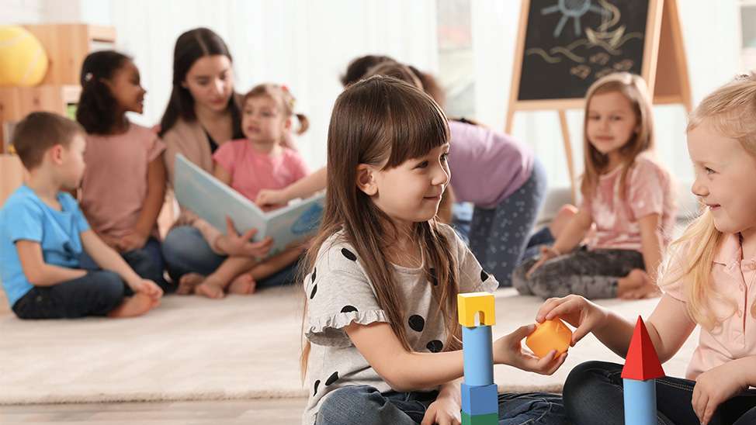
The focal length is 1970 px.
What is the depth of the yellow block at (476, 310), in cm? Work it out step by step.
Edges: (457, 310), (495, 310)
Real size ~ 3.7 cm
Apparent size = 495 - 457 = 38 px
Distance from the camera = focal length * real size / apparent size = 1970 * 3.7 / 38 = 191.8 cm
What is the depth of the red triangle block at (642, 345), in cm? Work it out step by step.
Edges: (642, 317), (626, 379)
Real size ~ 5.9 cm
Apparent size = sqrt((642 - 626)**2 + (379 - 317)**2) = 64 px
Distance from the camera = focal length * real size / apparent size = 1970 * 5.9 / 64 = 181.6 cm
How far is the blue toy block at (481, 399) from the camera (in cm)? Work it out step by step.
Edges: (461, 399), (497, 399)
Real size ~ 3.6 cm
Apparent size = 497 - 461 = 36 px
Distance from the camera = focal length * real size / apparent size = 1970 * 3.6 / 36 = 197.0 cm
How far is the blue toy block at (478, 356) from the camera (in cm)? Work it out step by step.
Edges: (477, 326), (479, 386)
Real size ~ 6.0 cm
Apparent size = sqrt((479 - 477)**2 + (386 - 326)**2) = 60 px
Distance from the camera = focal length * real size / apparent size = 1970 * 6.0 / 60 = 197.0 cm
